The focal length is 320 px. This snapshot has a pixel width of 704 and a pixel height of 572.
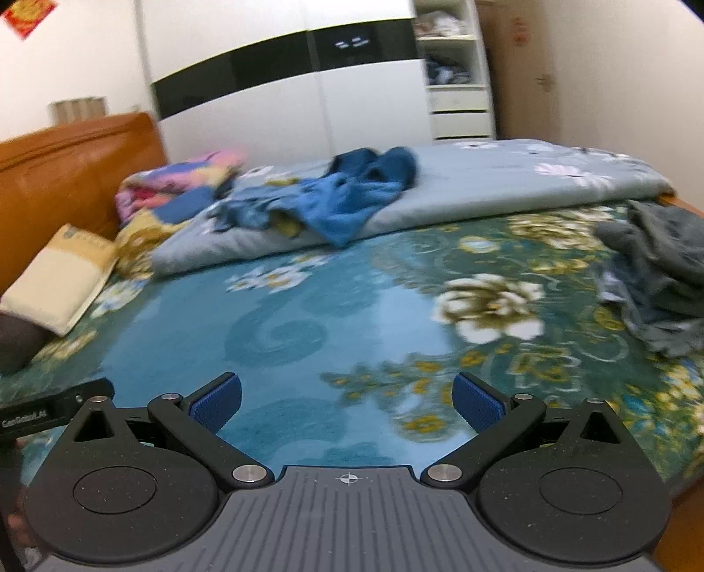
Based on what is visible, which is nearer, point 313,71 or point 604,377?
point 604,377

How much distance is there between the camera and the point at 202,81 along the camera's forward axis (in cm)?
156.8

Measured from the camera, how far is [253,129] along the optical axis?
5.760 feet

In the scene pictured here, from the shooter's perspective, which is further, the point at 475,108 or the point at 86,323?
the point at 475,108

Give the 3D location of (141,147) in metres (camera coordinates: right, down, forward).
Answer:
(-1.074, -0.798, 1.330)

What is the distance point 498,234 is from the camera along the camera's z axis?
1.934 ft

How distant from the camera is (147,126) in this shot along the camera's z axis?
4.599 feet

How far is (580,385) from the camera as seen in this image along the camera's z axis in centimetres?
26.5

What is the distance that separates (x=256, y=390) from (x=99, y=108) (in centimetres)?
177.3

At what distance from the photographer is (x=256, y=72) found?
1572 millimetres

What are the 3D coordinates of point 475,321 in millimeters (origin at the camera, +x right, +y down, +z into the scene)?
(157, 25, 385)

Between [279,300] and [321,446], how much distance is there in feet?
0.982

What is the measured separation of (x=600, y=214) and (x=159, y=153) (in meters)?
1.986

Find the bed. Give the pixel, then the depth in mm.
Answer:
(272, 352), 417 mm

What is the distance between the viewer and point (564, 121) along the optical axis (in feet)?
7.113

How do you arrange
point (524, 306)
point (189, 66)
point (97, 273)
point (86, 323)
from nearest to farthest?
point (524, 306) → point (86, 323) → point (97, 273) → point (189, 66)

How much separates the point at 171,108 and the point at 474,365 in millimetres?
2248

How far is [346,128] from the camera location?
178.7 cm

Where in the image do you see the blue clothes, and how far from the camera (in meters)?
(352, 198), 0.647 meters
